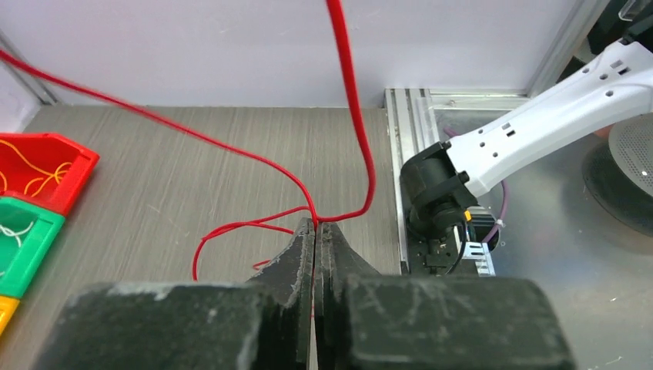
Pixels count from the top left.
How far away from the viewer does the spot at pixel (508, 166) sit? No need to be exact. 351 millimeters.
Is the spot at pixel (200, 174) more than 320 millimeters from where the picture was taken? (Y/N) Y.
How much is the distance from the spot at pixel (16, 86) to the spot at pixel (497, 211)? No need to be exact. 925 millimeters.
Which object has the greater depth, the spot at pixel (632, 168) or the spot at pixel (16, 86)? The spot at pixel (16, 86).
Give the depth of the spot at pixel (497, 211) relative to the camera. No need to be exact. 514 millimeters.
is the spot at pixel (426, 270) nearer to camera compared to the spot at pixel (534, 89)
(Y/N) Y.
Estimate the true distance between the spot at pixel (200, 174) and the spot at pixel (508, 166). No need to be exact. 462 millimeters.
